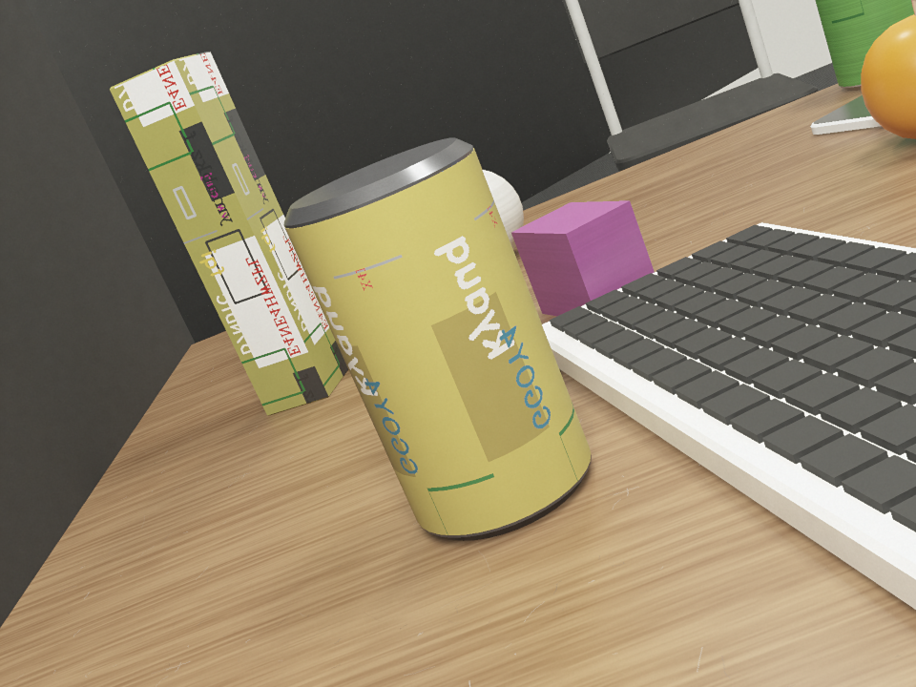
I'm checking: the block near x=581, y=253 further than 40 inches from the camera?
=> nope
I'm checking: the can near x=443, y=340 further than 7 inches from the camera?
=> yep
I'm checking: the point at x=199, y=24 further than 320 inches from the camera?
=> nope
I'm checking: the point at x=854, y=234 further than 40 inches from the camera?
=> nope
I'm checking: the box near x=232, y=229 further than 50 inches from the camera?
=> nope
